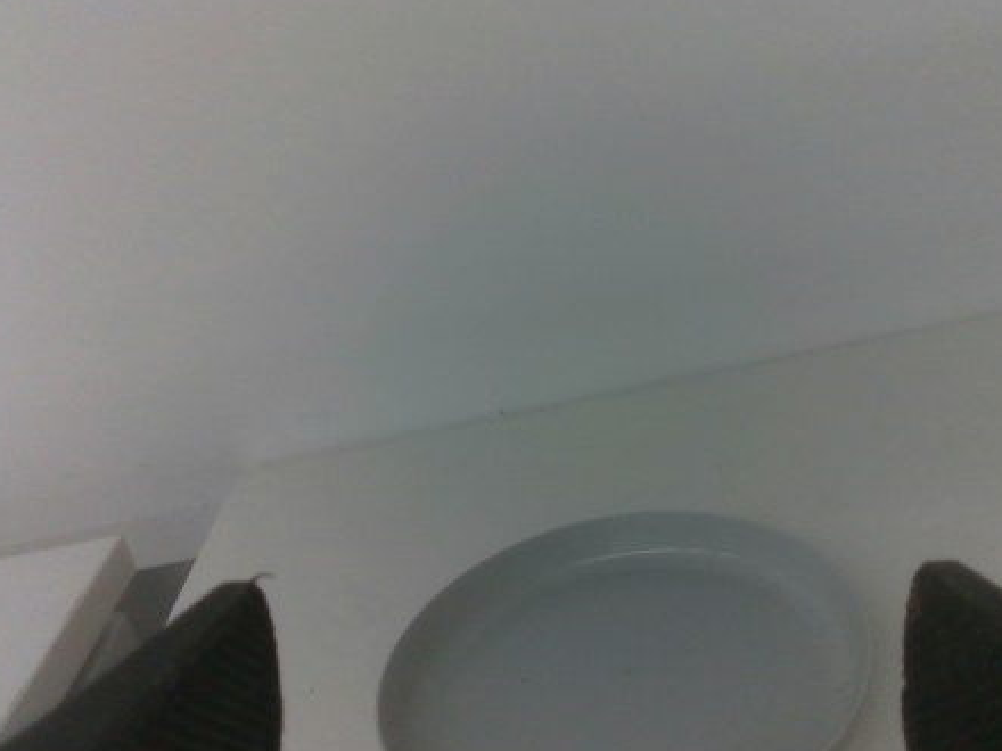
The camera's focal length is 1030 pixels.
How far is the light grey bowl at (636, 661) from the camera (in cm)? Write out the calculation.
True span: about 19.0 cm
Edges: (392, 653), (868, 653)
Apparent span = 868 - 392 = 476 px
Depth = focal length * true span / apparent span = 1030 * 19.0 / 476 = 41.1 cm
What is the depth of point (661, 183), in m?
0.606
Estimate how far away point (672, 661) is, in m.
0.409
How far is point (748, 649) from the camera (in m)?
0.407
